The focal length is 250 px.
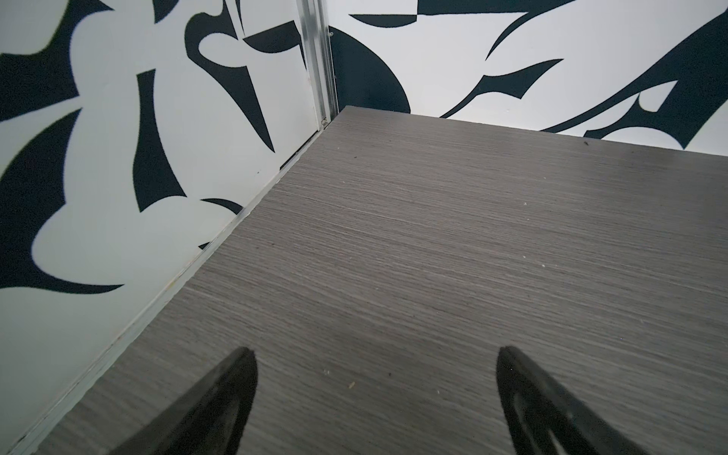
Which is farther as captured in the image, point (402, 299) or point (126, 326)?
point (126, 326)

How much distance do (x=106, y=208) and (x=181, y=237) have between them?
74 mm

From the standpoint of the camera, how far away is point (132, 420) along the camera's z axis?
154 millimetres

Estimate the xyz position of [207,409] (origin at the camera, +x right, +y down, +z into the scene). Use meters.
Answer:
(-0.050, 0.054, 0.076)

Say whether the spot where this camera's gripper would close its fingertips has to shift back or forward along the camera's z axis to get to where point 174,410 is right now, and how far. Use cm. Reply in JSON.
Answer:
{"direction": "back", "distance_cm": 2.7}

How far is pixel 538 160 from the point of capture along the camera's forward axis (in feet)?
1.06

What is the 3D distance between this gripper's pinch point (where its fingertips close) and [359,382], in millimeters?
84

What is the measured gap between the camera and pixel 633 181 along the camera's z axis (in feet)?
0.95

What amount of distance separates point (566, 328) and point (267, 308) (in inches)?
8.76

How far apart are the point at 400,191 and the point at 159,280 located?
0.27 meters

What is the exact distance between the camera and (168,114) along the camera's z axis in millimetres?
245

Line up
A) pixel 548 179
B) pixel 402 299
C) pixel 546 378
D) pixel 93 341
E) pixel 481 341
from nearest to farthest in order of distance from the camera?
pixel 546 378 < pixel 481 341 < pixel 402 299 < pixel 93 341 < pixel 548 179

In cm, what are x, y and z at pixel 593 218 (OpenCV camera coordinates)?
(22.1, 0.1, 25.5)

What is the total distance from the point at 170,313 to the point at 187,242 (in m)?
0.11

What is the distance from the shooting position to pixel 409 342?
0.585ft

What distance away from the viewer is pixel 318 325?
0.621ft

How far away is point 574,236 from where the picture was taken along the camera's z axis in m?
0.24

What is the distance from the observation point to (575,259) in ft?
0.73

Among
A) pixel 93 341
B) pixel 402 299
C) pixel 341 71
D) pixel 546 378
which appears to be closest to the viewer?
pixel 546 378

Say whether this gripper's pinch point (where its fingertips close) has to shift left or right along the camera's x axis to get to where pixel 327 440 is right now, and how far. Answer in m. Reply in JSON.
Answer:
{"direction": "left", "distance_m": 0.025}

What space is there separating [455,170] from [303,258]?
207 millimetres

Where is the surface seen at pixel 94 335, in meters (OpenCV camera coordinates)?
(-0.245, 0.097, 0.223)

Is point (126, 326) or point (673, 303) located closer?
point (673, 303)

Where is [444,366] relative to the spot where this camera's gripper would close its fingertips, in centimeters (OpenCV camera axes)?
(4.8, 4.1, 7.3)

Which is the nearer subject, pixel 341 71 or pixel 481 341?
pixel 481 341

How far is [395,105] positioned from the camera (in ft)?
1.48

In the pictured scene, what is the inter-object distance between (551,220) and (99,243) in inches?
16.29
